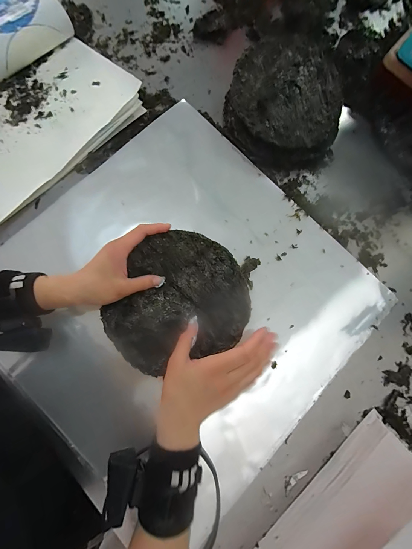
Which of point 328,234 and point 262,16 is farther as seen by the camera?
point 262,16

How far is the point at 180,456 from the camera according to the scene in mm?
289

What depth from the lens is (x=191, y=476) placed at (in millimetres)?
291

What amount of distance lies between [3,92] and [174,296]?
460 millimetres

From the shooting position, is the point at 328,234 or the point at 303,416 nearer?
the point at 303,416

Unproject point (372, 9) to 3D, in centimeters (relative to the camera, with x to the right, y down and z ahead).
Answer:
(33.7, -53.7, 52.0)

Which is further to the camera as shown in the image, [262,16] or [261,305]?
[262,16]

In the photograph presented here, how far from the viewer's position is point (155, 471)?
0.942 feet

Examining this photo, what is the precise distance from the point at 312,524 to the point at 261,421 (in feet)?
0.453

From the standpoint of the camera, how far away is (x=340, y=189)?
0.464 metres

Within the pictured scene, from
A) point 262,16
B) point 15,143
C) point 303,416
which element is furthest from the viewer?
point 262,16

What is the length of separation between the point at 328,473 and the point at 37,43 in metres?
0.831

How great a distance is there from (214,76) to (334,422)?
0.629m

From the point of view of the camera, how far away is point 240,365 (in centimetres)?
30.0

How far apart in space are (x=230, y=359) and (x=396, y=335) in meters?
0.303

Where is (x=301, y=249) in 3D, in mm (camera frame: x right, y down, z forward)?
(159, -41, 425)

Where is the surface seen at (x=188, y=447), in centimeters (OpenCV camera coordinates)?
(-2.0, 20.0, 29.7)

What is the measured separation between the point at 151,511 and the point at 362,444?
11.90 inches

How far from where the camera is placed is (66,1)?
0.483m

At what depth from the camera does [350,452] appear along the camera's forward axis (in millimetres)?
373

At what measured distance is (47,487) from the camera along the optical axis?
0.371 meters

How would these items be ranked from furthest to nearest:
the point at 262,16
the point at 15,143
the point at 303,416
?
the point at 262,16 > the point at 15,143 > the point at 303,416

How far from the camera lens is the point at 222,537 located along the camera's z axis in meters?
0.360
